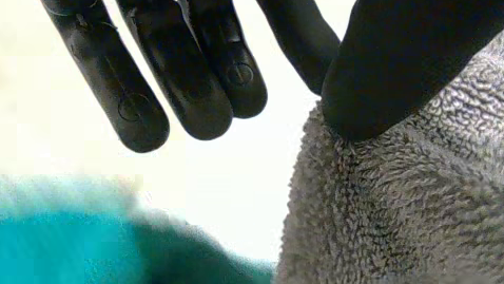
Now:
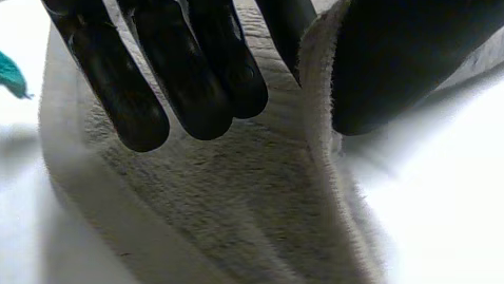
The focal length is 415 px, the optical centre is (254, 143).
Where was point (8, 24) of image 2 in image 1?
[196, 181]
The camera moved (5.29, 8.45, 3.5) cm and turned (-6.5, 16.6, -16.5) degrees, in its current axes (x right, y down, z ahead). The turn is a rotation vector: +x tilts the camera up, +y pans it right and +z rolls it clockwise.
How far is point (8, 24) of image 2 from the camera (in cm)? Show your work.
In image 1: (196, 181)
Lens distortion: small
With the camera's turn undone = (196, 181) rotated by (6.5, -16.6, 16.5) degrees = (64, 97)
Parallax in y = 97 − 24 = 73 px
Pixels from centre = 97 − 143 = -46 px
Depth = (focal length × move down − pixels from centre × move ahead) ÷ parallax = (415 × 8.45 − (-46) × 3.5) ÷ 73 = (3506.75 − (-161)) ÷ 73 = 3667.75 ÷ 73 = 50.2 cm
